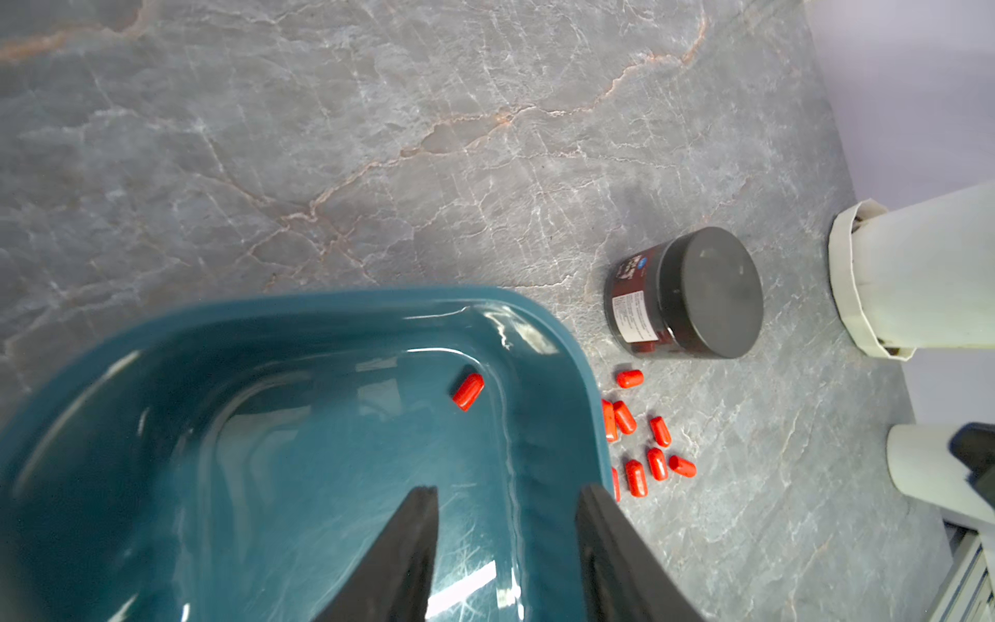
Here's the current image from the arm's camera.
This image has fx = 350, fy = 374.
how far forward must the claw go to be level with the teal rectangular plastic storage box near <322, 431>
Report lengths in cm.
about 5.2 centimetres
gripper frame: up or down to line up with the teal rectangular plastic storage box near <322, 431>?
down
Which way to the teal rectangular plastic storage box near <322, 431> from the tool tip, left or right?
left
